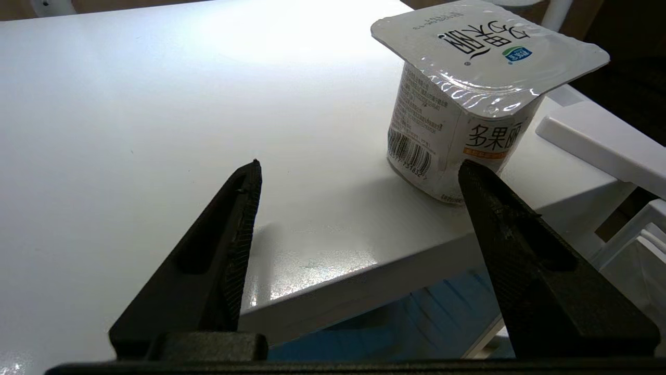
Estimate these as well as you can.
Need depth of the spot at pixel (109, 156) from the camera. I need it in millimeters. 168 mm
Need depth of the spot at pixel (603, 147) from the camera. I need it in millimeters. 163 mm
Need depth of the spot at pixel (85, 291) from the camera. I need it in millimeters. 116 mm
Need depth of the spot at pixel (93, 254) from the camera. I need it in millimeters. 127 mm
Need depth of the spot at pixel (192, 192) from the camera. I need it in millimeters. 152 mm
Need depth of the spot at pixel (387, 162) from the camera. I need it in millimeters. 171 mm
